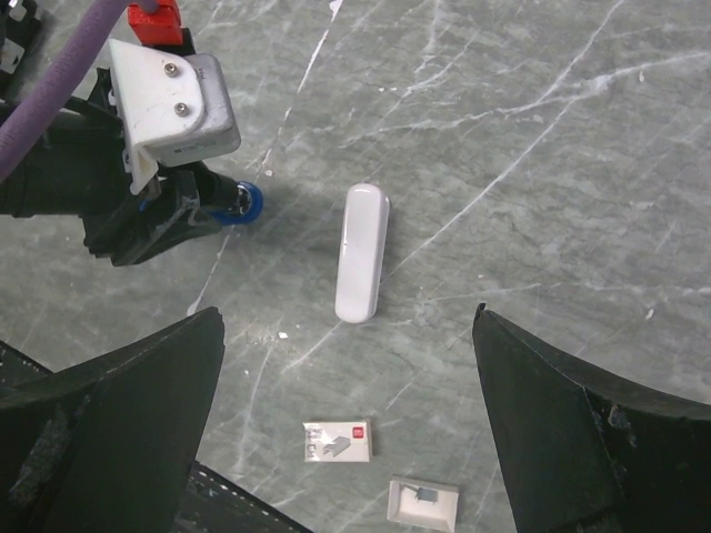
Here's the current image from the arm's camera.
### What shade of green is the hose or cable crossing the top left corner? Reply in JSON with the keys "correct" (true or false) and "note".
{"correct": false, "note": "The hose or cable in the top left corner is purple, not green."}

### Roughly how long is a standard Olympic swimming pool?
An Olympic swimming pool is 50 metres long.

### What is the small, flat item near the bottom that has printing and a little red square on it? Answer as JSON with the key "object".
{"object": "a small white printed box or packet"}

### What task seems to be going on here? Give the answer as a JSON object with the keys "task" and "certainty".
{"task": "robot arms seem to be handling or about to pick up small items on a marbled surface", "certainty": "medium"}

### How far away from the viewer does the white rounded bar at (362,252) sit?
roughly 32.2cm

